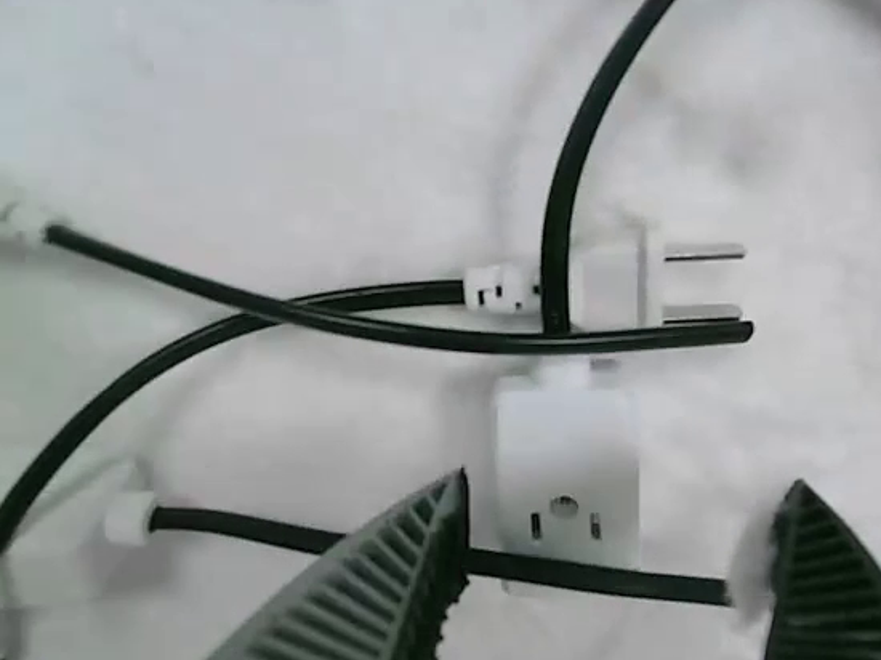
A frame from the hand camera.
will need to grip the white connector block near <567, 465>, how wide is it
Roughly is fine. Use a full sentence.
Measured across, the white connector block near <567, 465> comes to 3cm.
